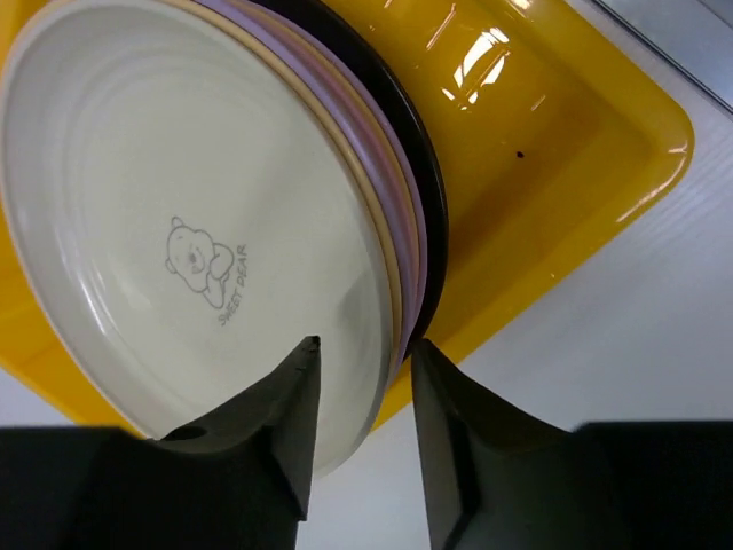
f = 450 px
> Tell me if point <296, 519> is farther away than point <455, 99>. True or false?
False
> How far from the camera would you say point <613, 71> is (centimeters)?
Approx. 13.9 centimeters
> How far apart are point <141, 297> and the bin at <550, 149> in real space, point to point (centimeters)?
Approx. 20.2 centimeters
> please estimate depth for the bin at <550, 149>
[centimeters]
Approx. 20.1 centimeters
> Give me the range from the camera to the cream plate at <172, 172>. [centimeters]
Approx. 17.4 centimeters
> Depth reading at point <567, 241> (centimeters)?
Approx. 17.6 centimeters
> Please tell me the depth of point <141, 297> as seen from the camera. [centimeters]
Approx. 21.5 centimeters
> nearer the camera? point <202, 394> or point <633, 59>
Point <633, 59>
